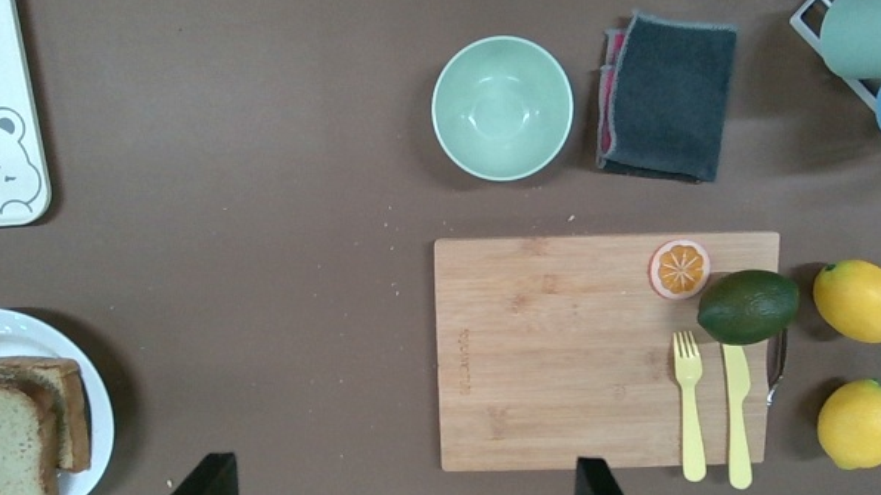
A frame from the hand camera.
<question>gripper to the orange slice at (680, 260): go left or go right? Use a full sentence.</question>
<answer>For alignment with the orange slice at (680, 260), the direction of travel is right.</answer>
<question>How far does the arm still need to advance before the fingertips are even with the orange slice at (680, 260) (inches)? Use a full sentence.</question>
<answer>The fingertips would draw even with the orange slice at (680, 260) after a forward move of 14.9 inches.</answer>
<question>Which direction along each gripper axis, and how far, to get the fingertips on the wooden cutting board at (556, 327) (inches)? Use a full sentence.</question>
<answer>The TCP reaches the wooden cutting board at (556, 327) after a tool-frame translation of 4.6 inches to the right, 1.9 inches down and 15.3 inches forward.</answer>
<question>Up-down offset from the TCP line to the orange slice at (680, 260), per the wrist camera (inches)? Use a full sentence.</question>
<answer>The vertical component of the orange slice at (680, 260)'s offset from the gripper axis, in the wrist image, is 0.7 inches up.</answer>
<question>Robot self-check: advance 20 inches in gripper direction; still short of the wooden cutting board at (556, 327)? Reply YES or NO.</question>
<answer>NO</answer>
